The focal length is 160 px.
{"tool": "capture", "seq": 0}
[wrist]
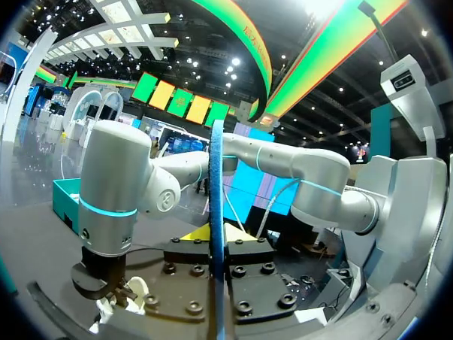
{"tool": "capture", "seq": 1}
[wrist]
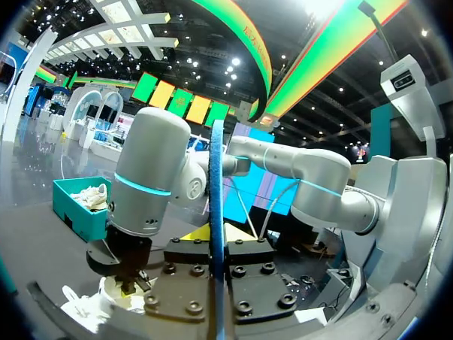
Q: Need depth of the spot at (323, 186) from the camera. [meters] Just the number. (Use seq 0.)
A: 0.31
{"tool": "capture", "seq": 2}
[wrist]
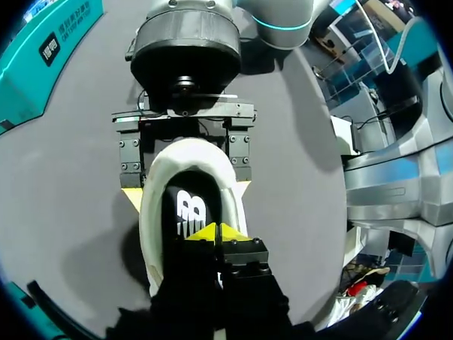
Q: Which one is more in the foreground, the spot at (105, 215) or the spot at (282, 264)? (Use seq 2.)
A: spot at (105, 215)
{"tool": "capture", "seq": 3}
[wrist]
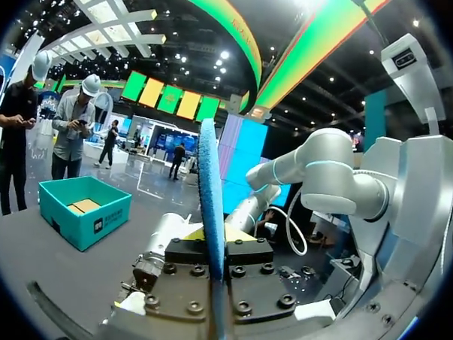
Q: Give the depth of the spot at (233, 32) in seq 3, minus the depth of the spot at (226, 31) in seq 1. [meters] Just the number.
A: -0.65
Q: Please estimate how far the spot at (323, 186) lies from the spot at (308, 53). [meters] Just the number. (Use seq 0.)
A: 3.57
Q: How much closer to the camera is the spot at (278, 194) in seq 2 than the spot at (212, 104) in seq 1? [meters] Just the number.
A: 6.17
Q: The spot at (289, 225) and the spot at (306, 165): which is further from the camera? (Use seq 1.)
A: spot at (289, 225)
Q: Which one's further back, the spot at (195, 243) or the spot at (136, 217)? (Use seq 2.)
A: spot at (136, 217)
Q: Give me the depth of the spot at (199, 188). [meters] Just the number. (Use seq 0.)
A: 5.51
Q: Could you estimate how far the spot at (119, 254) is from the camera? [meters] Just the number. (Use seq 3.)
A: 0.41
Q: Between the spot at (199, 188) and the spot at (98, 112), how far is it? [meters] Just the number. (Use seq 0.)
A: 4.83
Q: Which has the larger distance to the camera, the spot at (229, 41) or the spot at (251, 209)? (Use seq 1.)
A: spot at (229, 41)
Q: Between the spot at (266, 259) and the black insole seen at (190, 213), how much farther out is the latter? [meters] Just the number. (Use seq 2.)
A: 0.07
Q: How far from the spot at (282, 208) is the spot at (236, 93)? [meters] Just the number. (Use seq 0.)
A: 5.37
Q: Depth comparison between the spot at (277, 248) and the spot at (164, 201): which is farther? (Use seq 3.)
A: spot at (164, 201)
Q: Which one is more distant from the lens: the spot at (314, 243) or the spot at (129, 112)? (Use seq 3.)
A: spot at (129, 112)
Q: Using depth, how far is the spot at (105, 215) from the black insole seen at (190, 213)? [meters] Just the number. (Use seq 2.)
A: 0.11
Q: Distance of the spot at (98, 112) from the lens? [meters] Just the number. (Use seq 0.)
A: 4.12
